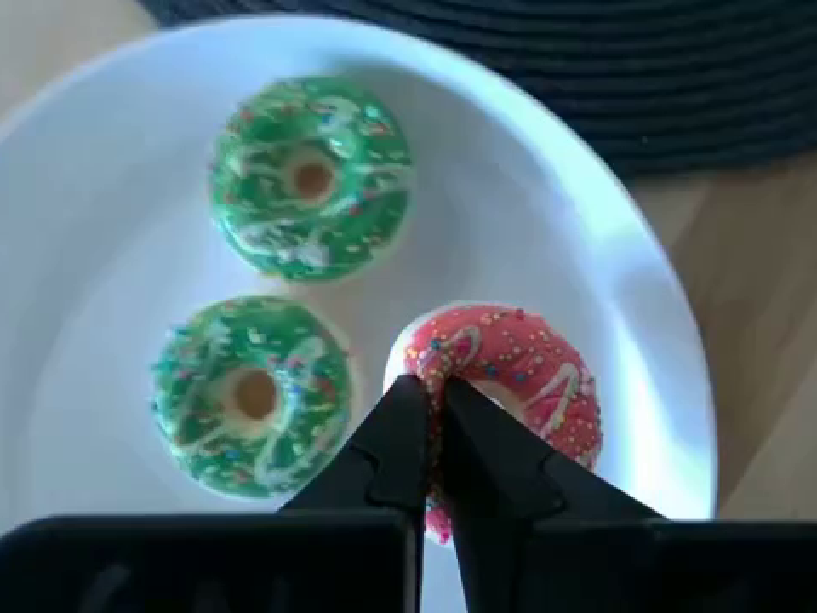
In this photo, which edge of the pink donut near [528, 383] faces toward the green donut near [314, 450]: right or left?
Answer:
left
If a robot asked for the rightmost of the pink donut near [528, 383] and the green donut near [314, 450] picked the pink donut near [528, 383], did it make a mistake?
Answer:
no
